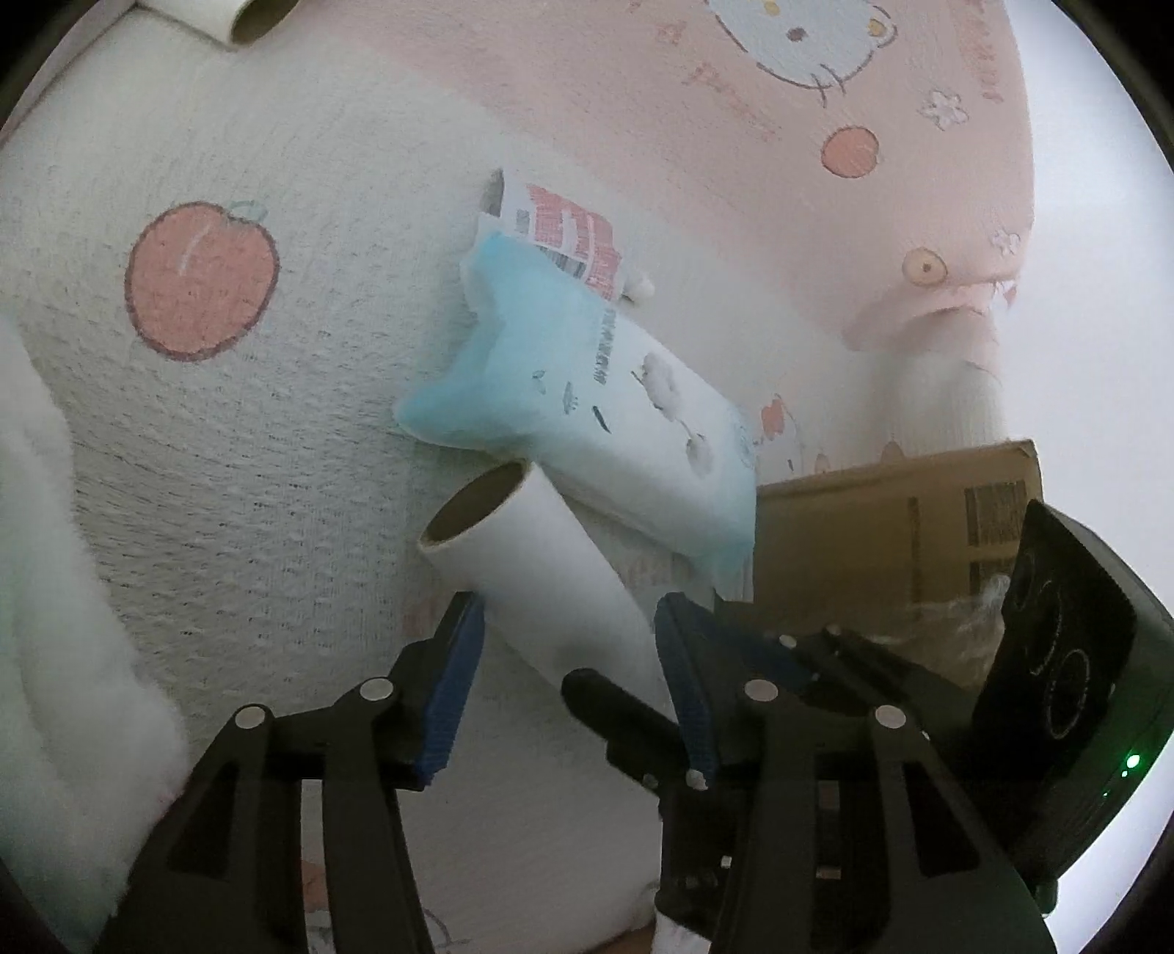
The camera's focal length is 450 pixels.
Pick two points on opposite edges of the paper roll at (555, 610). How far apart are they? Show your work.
Real size: about 3.9 cm
Edges: (512, 648), (610, 563)
Apparent size = sqrt((610 - 512)^2 + (648 - 563)^2) = 130 px
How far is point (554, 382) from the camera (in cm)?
13.5
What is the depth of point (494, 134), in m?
0.160
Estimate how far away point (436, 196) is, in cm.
14.1
